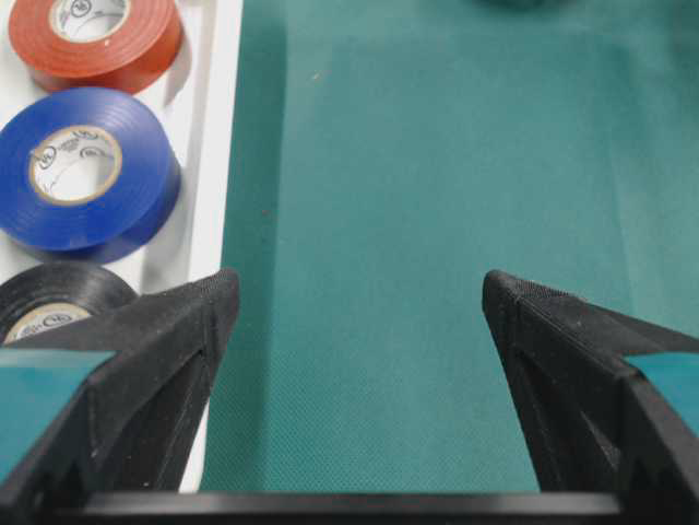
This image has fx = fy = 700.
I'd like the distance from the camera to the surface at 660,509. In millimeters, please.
83 mm
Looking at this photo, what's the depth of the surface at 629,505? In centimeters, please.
8.9 cm
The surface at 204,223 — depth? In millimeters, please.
237 mm
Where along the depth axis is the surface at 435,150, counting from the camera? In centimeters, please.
29.3 cm
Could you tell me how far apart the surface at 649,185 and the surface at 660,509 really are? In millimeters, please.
225 mm
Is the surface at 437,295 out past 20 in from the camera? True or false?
false
